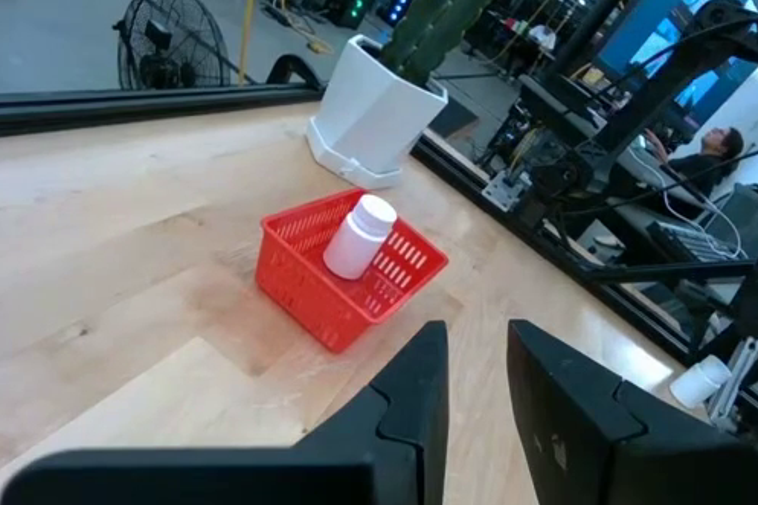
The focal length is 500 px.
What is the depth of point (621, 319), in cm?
77.6
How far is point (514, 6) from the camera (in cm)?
491.9
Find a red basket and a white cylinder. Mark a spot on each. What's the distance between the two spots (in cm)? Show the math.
Red basket: at (334, 304), depth ≈ 35.2 cm
White cylinder: at (360, 235), depth ≈ 41.7 cm
Difference across the image ≈ 5.1 cm
Depth difference = 41.7 − 35.2 = 6.5 cm
Distance = √(difference across the image² + depth difference²) = √(5.1² + 6.5²) = 8.3 cm
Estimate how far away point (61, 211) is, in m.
0.330
